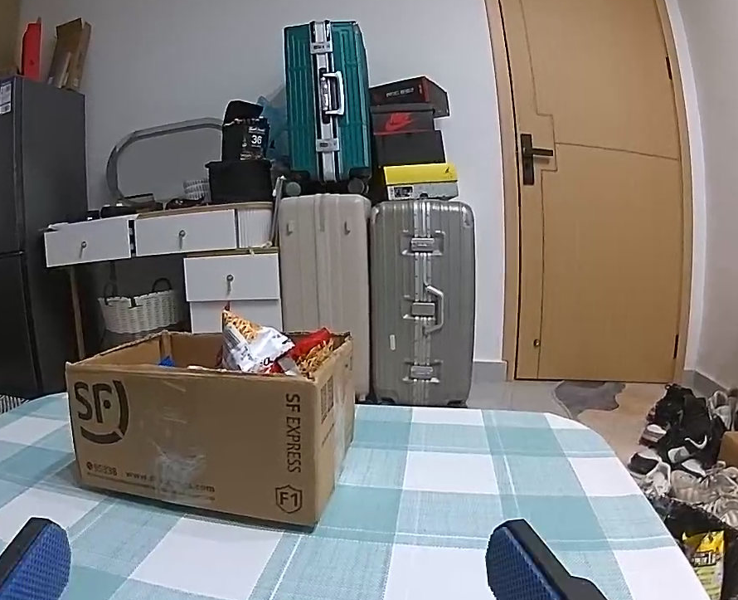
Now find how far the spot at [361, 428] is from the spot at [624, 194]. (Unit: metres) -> Straight line: 2.53 m.
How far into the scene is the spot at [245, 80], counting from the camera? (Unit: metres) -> The spot at [245, 80] sits about 2.44 m away.
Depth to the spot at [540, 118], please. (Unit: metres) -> I'd estimate 2.47 m.
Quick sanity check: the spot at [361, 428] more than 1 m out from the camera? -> no
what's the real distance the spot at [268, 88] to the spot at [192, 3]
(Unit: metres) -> About 0.73 m, straight-line.
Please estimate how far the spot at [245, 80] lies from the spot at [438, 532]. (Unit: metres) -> About 2.56 m.
